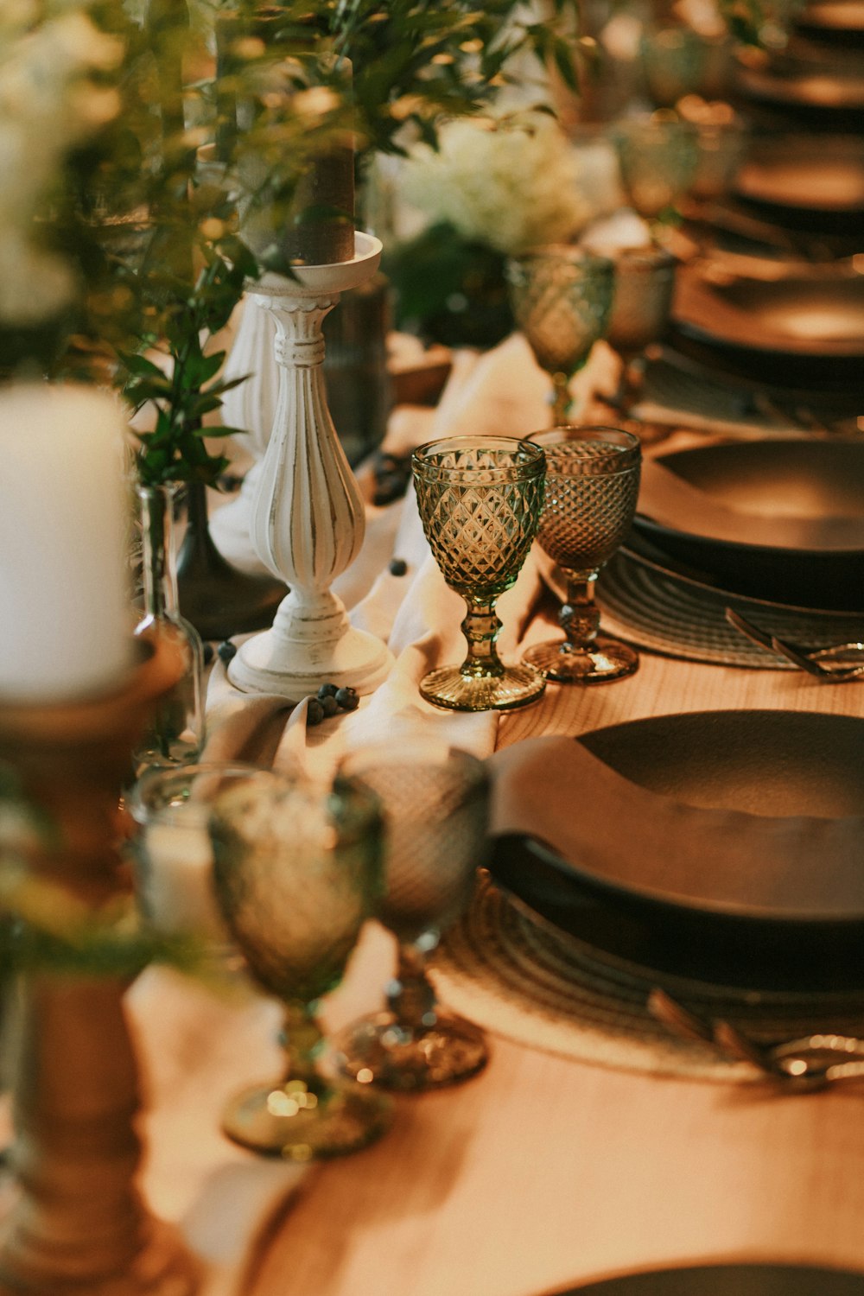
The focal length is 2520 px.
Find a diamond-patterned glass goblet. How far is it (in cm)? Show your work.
Pixel: (298, 946)
Edge pixels: (293, 780), (306, 1159)
Span in the image = √((306 - 293)² + (1159 - 780)²) = 379 px
Real span ≈ 16.0 cm
Depth = focal length · real span / span in the image = 2520 · 16.0 / 379 = 106.4 cm
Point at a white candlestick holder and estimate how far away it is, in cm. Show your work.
Pixel: (310, 502)
Edge pixels: (298, 700), (310, 269)
Span in the image = √((310 - 298)² + (700 - 269)²) = 431 px
Real span ≈ 25.5 cm
Depth = focal length · real span / span in the image = 2520 · 25.5 / 431 = 149.1 cm
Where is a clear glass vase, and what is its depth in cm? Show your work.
Pixel: (168, 621)
Edge pixels: (155, 486), (179, 764)
Span in the image = √((179 - 155)² + (764 - 486)²) = 279 px
Real span ≈ 14.8 cm
Depth = focal length · real span / span in the image = 2520 · 14.8 / 279 = 133.7 cm
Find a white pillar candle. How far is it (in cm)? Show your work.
Pixel: (181, 873)
Edge pixels: (171, 806), (189, 932)
Span in the image = √((189 - 171)² + (932 - 806)²) = 127 px
Real span ≈ 5.5 cm
Depth = focal length · real span / span in the image = 2520 · 5.5 / 127 = 109.1 cm
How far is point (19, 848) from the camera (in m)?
1.000
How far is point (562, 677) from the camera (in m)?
1.504
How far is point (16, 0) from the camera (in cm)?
101.6
